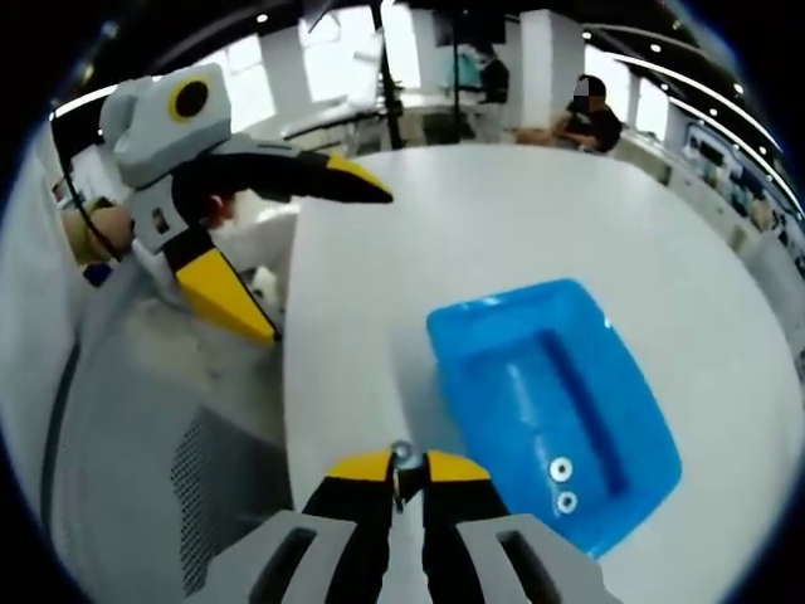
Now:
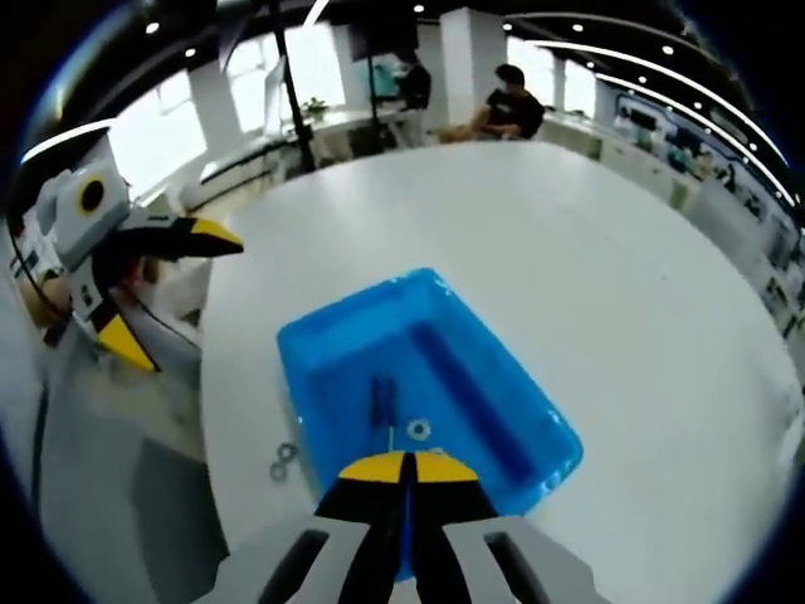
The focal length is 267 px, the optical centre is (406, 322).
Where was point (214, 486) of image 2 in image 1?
[291, 479]
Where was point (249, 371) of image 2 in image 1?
[352, 351]
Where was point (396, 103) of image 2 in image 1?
[477, 95]
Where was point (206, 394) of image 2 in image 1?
[290, 368]
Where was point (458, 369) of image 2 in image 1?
[581, 384]
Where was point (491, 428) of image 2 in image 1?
[602, 445]
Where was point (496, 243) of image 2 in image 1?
[602, 262]
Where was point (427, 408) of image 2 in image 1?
[552, 418]
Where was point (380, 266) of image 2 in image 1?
[499, 261]
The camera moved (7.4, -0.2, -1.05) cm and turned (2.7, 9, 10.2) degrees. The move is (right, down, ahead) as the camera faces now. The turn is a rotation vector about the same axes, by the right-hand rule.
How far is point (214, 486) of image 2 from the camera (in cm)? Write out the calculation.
Same point in image 1: (291, 479)
Lens distortion: too large to triangulate
Estimated depth ≈ 14.2 cm
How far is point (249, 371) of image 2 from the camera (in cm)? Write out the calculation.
Same point in image 1: (352, 351)
Lens distortion: too large to triangulate
Estimated depth ≈ 21.4 cm
